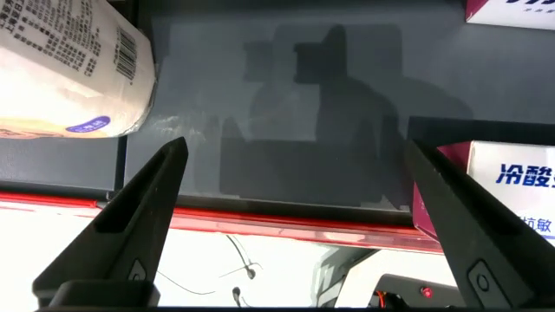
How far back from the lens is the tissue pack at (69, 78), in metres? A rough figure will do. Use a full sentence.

Looking through the camera, the tissue pack at (69, 78) is about 0.13 metres away.

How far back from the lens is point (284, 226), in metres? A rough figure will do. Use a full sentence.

Looking through the camera, point (284, 226) is about 0.18 metres away.

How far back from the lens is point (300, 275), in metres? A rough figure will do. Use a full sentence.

Looking through the camera, point (300, 275) is about 1.08 metres away.

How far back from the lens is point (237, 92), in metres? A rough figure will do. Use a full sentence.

Looking through the camera, point (237, 92) is about 0.18 metres away.

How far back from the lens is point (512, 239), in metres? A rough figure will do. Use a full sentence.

Looking through the camera, point (512, 239) is about 0.07 metres away.

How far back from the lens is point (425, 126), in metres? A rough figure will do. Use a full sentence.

Looking through the camera, point (425, 126) is about 0.17 metres away.

